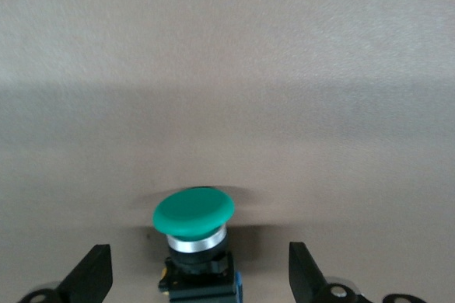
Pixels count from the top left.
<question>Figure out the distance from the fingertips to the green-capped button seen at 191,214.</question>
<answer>approximately 38 mm</answer>
